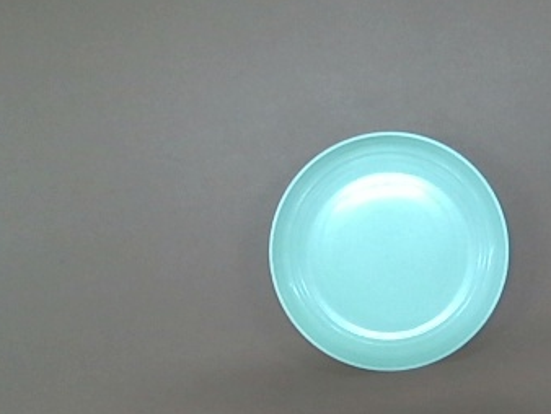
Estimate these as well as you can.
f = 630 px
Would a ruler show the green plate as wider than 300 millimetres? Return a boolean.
False

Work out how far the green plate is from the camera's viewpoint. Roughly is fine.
Maybe 536 millimetres.

